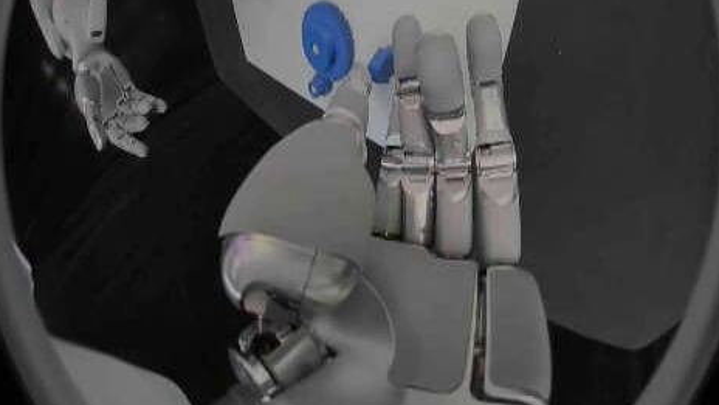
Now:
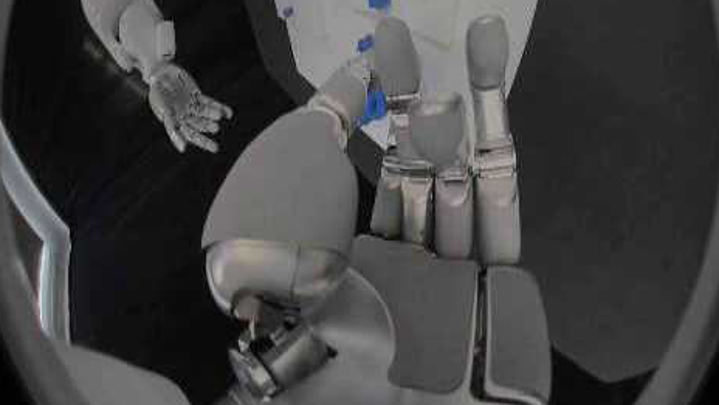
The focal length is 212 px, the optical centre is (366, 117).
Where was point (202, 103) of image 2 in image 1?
[133, 98]
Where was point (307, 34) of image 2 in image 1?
[253, 1]
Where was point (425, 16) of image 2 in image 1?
out of view
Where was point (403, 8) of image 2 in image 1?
out of view
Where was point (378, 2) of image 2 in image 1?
out of view
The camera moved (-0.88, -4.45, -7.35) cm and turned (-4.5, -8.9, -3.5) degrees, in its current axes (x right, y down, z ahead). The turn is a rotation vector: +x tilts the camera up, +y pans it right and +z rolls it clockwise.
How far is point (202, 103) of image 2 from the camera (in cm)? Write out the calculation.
Same point in image 1: (133, 98)
Lens distortion: too large to triangulate
Depth by eye ≈ 32.6 cm
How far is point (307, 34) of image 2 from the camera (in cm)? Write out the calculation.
Same point in image 1: (253, 1)
Lens distortion: too large to triangulate
Depth by eye ≈ 32.9 cm
